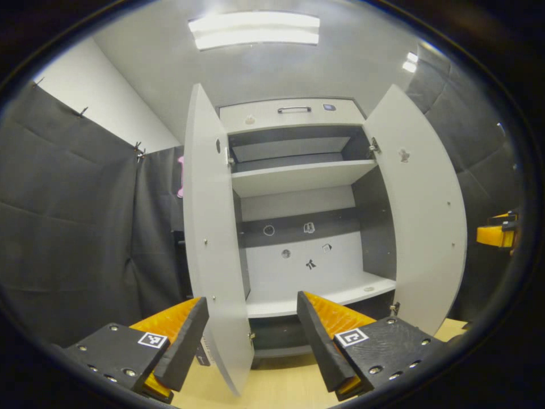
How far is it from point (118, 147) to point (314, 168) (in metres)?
0.33

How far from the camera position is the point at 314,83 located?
42.9 centimetres

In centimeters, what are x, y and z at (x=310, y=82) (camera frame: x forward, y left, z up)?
(42.5, -13.1, 41.8)

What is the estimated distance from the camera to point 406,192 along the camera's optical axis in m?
0.11

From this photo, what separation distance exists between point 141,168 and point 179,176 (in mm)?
99

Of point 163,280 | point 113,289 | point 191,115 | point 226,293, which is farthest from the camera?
point 163,280

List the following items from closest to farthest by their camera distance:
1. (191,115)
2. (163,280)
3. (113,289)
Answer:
(191,115) → (113,289) → (163,280)

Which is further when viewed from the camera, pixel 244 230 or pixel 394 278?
pixel 244 230

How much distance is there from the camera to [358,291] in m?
0.14

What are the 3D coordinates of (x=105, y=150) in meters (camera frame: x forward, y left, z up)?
(0.190, 0.268, 0.105)

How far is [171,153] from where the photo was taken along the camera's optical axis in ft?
0.94

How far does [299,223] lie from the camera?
23.4 cm

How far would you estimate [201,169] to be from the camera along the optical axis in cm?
9.0

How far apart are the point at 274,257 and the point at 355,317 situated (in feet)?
0.51

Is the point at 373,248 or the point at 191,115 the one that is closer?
the point at 191,115

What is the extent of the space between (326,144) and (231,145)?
4.43 inches

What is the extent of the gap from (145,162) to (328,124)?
1.074 ft

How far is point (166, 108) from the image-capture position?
0.50 metres

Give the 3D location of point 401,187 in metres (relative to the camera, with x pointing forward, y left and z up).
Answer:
(0.118, -0.103, 0.016)

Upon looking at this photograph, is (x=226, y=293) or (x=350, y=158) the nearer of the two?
(x=226, y=293)

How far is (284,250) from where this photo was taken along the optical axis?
22.5 centimetres

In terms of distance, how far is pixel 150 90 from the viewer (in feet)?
1.30

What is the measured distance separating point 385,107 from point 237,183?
0.16 meters
